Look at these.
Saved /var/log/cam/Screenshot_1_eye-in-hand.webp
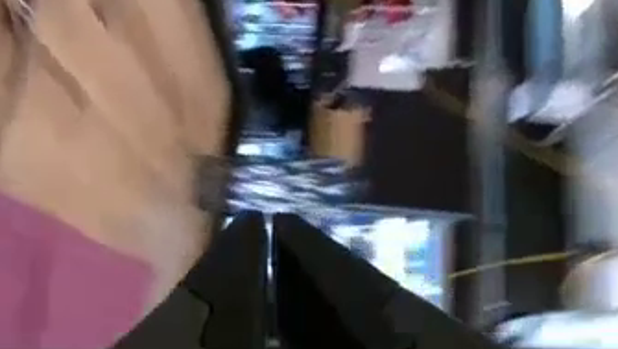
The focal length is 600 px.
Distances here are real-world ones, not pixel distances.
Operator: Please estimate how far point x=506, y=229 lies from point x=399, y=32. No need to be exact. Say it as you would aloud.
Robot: One hundred fifty-four centimetres
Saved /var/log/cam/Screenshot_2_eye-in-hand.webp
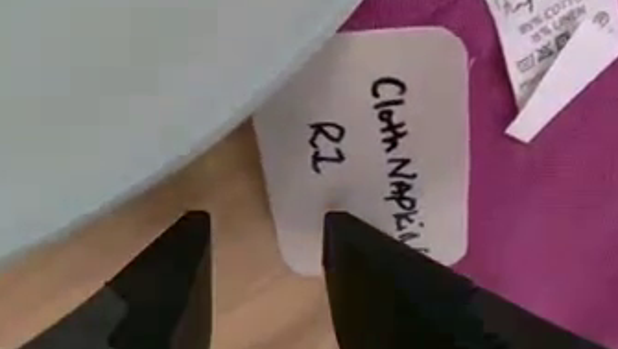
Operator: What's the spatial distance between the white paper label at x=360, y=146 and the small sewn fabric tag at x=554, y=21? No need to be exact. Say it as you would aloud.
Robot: Four centimetres
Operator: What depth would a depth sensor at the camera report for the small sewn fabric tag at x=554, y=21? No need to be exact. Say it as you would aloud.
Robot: Twelve centimetres
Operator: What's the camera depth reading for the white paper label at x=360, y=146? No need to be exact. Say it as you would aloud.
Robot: Eleven centimetres
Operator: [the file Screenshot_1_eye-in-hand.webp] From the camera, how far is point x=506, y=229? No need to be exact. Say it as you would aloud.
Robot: Four hundred thirty-four centimetres
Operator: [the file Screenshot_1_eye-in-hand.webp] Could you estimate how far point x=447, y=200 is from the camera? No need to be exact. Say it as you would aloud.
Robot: Four hundred thirty-one centimetres
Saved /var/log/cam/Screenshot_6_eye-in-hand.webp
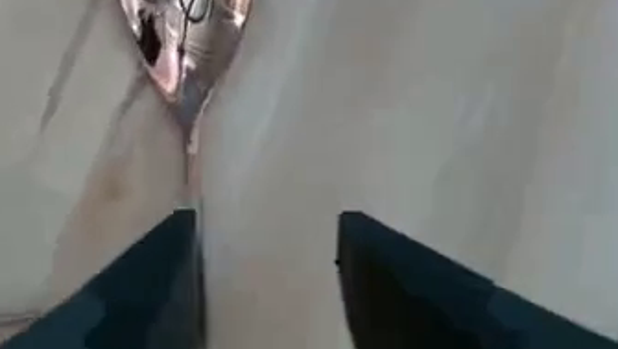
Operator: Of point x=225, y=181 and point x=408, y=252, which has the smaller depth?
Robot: Point x=408, y=252
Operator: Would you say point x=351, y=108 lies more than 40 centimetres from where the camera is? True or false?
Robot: False
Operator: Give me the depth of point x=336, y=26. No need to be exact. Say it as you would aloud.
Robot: Twenty centimetres
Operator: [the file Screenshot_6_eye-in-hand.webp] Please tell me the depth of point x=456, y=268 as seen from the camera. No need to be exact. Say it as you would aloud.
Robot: Nine centimetres
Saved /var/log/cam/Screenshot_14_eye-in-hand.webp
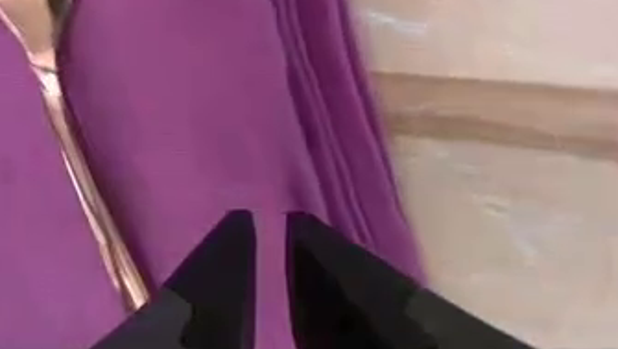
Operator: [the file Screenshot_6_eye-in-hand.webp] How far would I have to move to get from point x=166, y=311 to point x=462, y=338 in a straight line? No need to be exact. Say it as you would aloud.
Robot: Three centimetres
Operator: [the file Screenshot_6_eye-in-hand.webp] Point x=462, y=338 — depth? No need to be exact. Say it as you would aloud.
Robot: Seven centimetres
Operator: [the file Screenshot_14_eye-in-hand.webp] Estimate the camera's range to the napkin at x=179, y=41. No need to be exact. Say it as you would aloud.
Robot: Eleven centimetres
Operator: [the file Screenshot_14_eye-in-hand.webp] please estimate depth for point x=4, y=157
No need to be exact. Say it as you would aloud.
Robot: Thirteen centimetres
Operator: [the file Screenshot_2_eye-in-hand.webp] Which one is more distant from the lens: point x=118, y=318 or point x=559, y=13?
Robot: Point x=559, y=13
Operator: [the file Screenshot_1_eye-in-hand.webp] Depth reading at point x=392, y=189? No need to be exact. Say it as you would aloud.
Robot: Four hundred twenty-seven centimetres
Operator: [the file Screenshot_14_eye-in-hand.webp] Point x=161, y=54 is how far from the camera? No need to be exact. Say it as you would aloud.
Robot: Eleven centimetres
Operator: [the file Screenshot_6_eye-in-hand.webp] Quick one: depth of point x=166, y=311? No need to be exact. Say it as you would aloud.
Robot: Seven centimetres
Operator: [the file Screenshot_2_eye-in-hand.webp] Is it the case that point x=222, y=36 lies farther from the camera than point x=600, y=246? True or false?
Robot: False
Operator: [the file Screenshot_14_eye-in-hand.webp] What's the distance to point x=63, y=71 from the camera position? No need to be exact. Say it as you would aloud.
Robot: Twelve centimetres
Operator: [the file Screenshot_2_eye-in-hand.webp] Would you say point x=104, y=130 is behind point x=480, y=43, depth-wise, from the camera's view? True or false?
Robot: False
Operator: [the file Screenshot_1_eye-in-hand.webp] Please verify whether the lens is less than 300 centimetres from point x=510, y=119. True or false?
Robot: False
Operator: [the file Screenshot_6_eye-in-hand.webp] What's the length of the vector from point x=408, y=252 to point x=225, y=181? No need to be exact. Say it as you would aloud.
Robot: Ten centimetres
